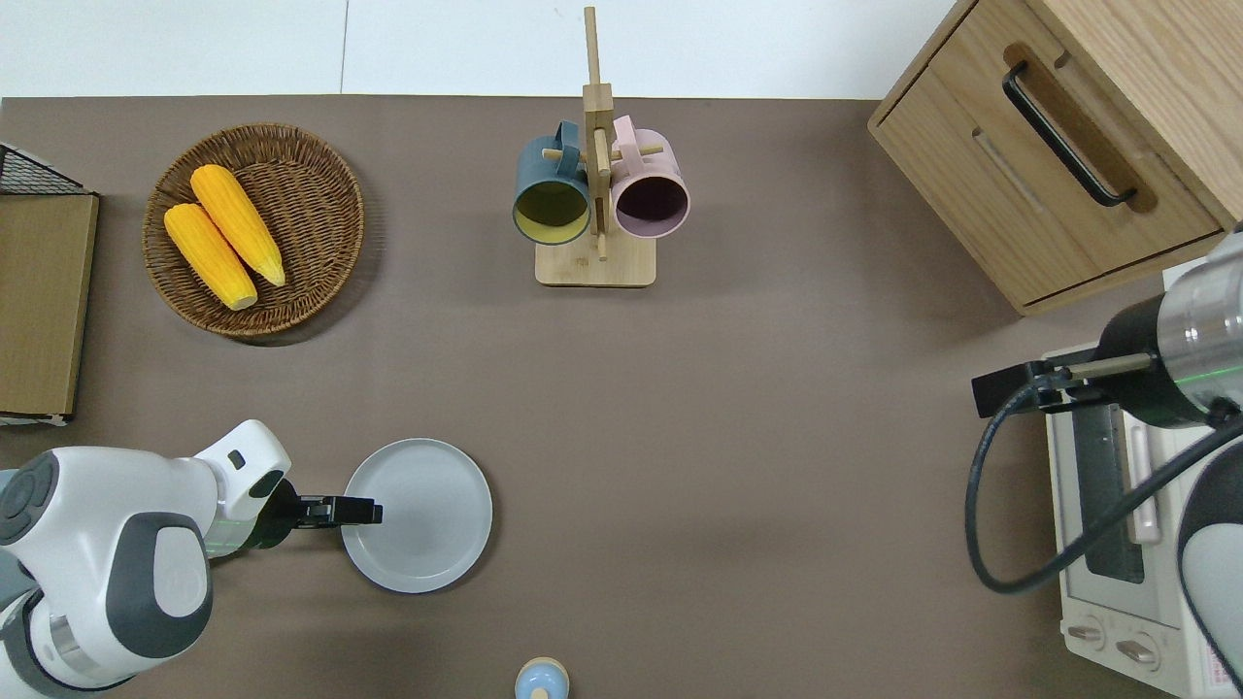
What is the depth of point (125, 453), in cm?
54.5
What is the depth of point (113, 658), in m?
0.481
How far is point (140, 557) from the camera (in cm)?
49.8
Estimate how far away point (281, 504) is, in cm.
66.7
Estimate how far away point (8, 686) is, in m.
0.492
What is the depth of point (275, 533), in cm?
66.6
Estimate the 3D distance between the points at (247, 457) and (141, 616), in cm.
16.4
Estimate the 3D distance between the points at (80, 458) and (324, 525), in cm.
25.6
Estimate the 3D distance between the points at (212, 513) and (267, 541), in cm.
9.0
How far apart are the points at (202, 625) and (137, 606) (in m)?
0.059
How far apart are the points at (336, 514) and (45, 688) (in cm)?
25.0
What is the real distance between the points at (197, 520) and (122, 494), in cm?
7.1
